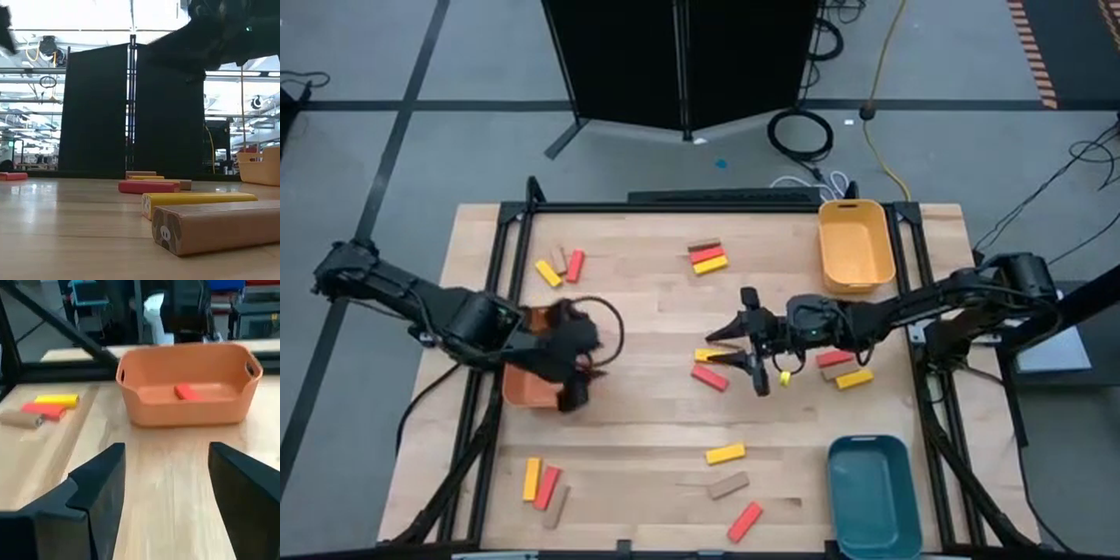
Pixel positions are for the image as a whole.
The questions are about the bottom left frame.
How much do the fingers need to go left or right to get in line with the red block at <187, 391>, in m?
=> right: 0.063
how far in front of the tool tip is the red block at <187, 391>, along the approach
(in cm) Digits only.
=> 36.1
